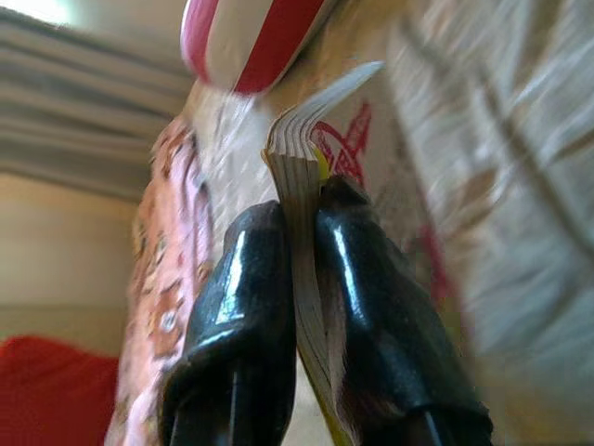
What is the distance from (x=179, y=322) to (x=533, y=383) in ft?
2.573

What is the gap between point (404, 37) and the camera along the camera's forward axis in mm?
425

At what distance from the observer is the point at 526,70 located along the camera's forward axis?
0.957 ft

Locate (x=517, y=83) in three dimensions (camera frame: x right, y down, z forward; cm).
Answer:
(18.1, -11.0, 29.6)

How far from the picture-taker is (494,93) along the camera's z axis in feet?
1.024

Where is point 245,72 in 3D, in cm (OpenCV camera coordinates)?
(-7.6, -23.8, 59.9)

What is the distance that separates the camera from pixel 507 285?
26.1 cm

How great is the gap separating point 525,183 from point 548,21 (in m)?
0.132

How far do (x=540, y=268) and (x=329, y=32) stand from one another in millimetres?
477

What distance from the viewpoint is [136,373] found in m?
1.090

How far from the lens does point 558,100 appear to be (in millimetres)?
264

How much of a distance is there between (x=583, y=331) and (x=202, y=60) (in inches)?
24.65

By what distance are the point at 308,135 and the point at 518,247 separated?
226mm

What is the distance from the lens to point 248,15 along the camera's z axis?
53.9 centimetres

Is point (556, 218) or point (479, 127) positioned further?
point (479, 127)

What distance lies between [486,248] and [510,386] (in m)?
0.096

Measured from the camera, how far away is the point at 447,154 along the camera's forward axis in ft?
1.103

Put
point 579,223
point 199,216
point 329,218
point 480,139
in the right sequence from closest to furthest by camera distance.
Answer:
point 329,218
point 579,223
point 480,139
point 199,216

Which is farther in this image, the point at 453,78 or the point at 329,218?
the point at 453,78

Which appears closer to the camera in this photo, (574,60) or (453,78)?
(574,60)

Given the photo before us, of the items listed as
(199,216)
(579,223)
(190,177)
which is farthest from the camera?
(190,177)

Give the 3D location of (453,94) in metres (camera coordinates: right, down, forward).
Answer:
(0.153, -0.119, 0.350)

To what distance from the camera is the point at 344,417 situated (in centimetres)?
7.2
